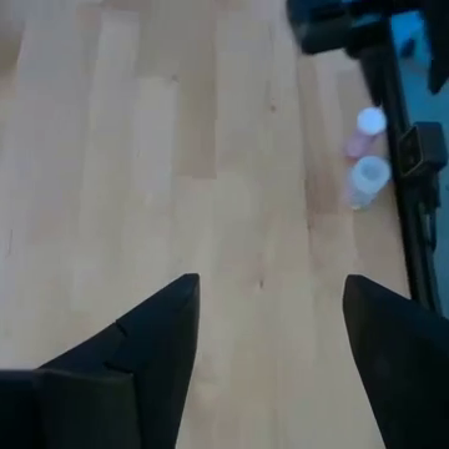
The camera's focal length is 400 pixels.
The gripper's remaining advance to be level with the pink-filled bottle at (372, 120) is 11.7 inches.
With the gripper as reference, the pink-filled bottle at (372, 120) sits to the right.
